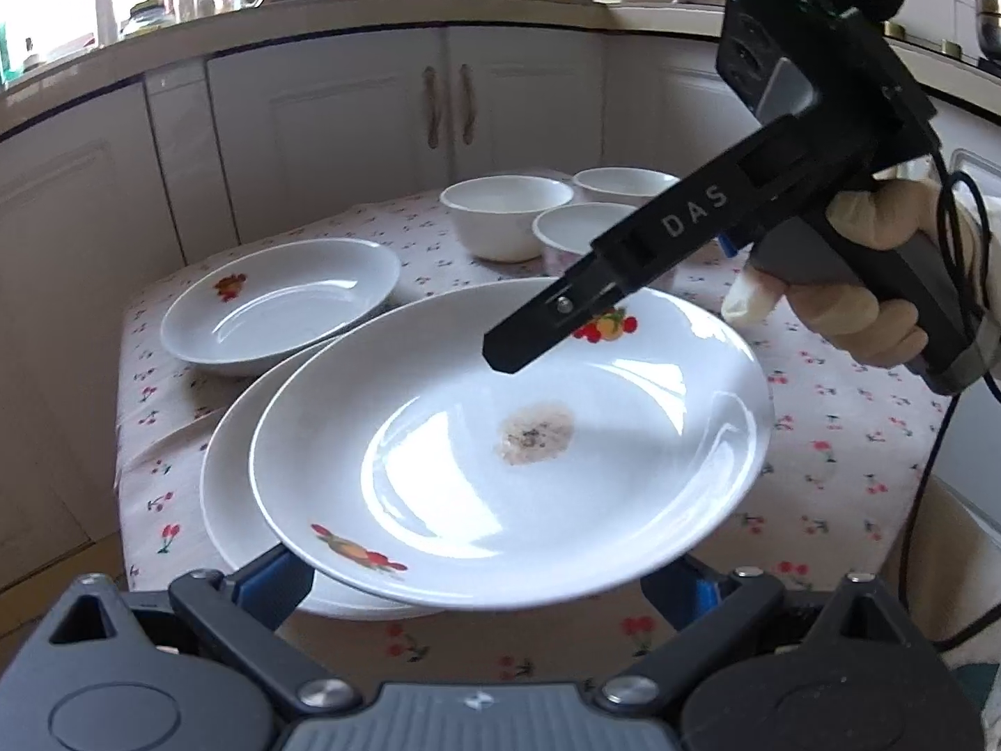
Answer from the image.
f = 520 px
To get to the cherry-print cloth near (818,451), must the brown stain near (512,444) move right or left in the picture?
Right.
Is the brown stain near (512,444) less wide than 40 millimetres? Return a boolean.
True
